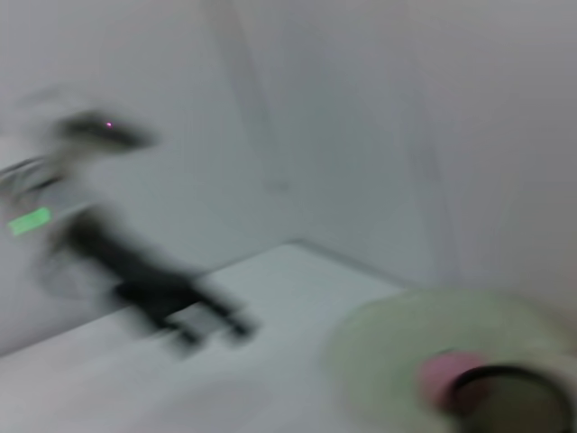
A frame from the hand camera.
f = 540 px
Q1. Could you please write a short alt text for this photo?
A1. A blurry view of a black robot gripper above a white surface, with a pale green round item and a pink object nearby.

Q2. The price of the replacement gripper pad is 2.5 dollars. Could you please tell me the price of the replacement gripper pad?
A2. 2.5 dollars

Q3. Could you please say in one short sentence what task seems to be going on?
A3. A robot arm seems to be moving over a white table with a few objects on it, though the exact task isn't clear.

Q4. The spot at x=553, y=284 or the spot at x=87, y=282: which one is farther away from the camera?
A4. Probably the spot at x=87, y=282.

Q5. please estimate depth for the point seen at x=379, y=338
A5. The point seen at x=379, y=338 sits about 57 cm away.

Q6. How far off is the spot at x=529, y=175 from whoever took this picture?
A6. Maybe 53 cm.

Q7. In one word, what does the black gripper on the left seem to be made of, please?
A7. Plastic

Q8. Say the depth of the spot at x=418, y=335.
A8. It's 58 cm away.

